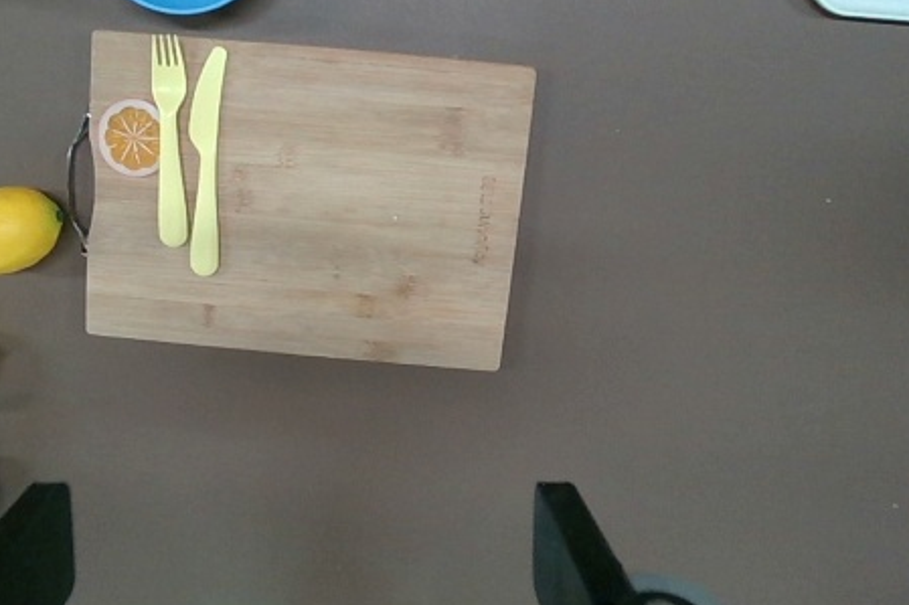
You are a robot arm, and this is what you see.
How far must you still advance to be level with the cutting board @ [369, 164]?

The forward offset of the cutting board @ [369, 164] from the gripper's fingertips along the tool axis is 43.2 centimetres.

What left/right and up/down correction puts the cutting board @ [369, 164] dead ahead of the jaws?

The end effector points straight at the cutting board @ [369, 164] after shifting 2.1 centimetres right and 5.3 centimetres up.

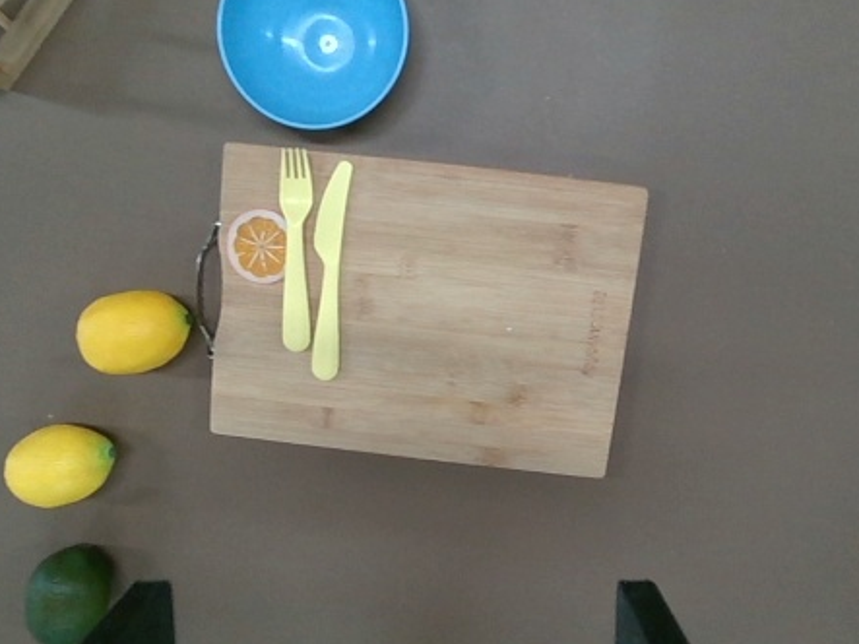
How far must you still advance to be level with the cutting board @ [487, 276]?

The forward offset of the cutting board from the gripper's fingertips along the tool axis is 43.2 centimetres.

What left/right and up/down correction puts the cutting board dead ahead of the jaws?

The end effector points straight at the cutting board after shifting 4.3 centimetres right and 5.3 centimetres up.

